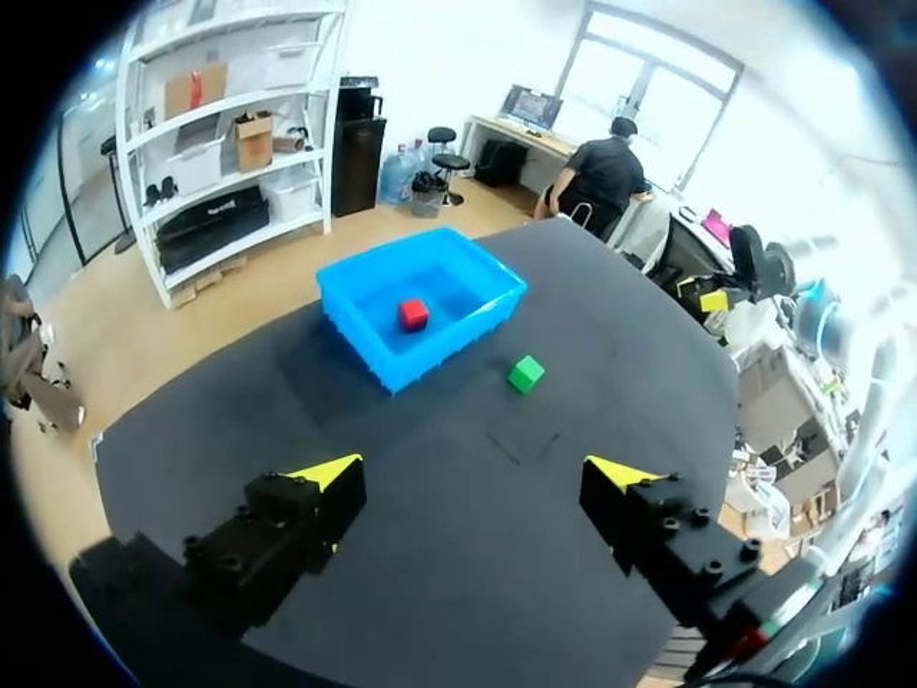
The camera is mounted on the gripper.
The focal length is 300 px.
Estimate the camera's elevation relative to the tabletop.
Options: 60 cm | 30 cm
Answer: 30 cm
